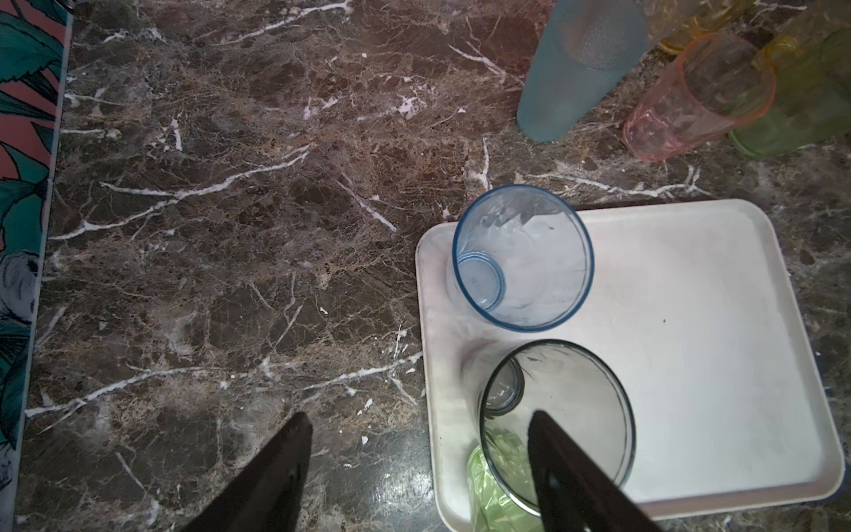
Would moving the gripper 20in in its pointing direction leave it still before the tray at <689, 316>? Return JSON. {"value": false}
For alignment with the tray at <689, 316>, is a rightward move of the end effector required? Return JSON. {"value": true}
